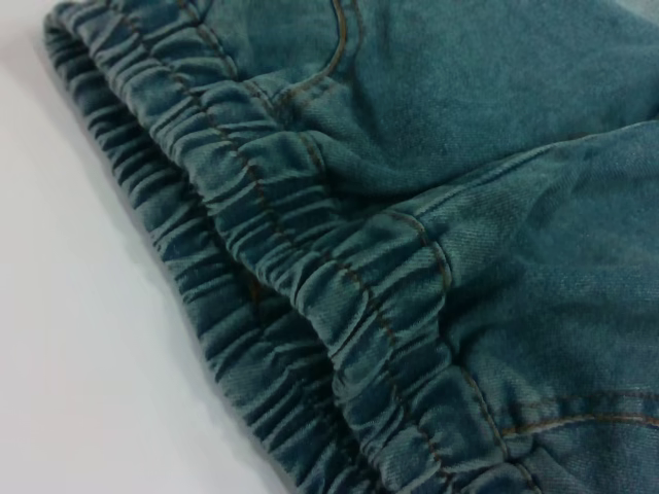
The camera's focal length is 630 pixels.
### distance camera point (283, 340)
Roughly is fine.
approximately 19 cm

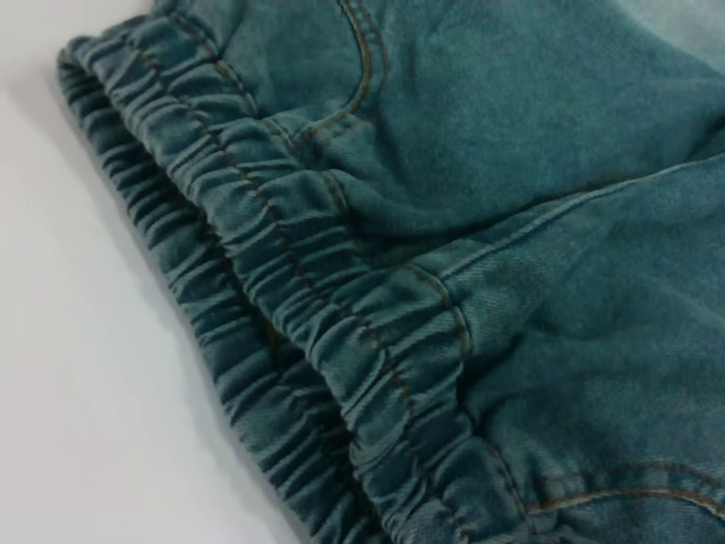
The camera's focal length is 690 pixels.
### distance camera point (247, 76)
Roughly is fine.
approximately 23 cm

